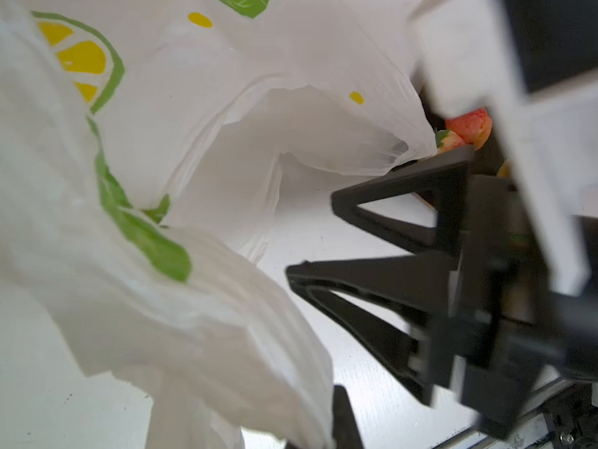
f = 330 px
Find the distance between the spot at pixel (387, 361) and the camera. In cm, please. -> 14.4 cm
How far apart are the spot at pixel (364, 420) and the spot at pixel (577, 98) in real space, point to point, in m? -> 0.322 m
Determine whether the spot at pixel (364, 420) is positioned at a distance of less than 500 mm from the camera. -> Yes
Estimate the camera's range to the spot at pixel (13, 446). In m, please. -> 0.258 m
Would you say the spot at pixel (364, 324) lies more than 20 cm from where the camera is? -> No
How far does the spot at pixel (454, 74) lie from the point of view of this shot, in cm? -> 7.9 cm
